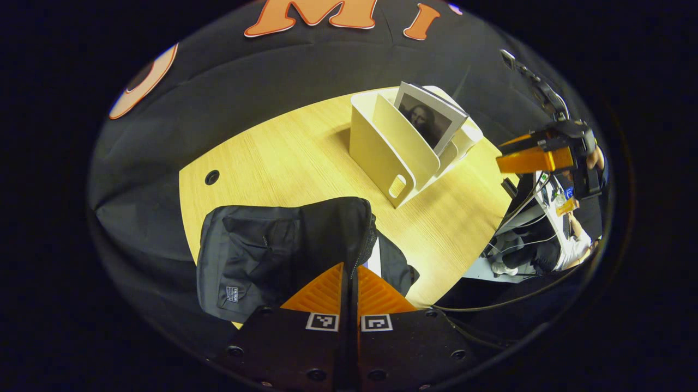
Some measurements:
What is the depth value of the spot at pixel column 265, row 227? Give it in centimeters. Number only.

29.6

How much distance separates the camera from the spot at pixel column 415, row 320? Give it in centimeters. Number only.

6.0

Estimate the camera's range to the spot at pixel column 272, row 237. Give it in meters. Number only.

0.293

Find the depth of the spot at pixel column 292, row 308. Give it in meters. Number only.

0.075

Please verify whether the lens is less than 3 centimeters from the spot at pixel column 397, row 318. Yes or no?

no

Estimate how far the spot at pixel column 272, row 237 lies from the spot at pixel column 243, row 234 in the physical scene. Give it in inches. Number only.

2.4

